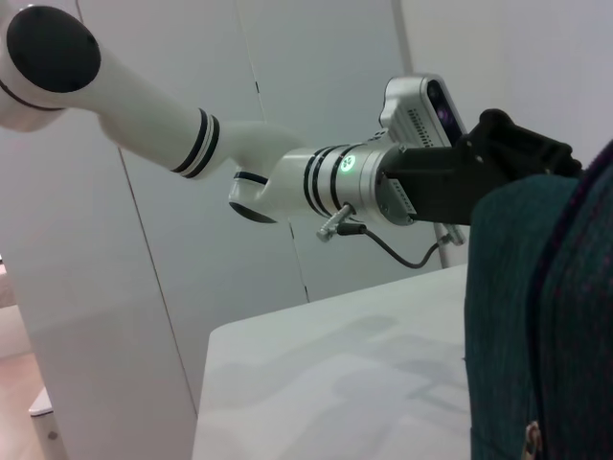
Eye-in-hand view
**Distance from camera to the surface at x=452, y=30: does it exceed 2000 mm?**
No

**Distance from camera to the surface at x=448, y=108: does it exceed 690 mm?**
No

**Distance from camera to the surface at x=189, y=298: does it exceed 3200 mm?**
No

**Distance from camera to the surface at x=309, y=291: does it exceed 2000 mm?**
No

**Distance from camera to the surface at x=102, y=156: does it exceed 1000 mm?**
Yes

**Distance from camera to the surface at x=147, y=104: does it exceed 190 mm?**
Yes

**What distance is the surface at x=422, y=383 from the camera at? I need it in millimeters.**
485

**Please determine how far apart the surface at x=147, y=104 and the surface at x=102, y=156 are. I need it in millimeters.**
1057

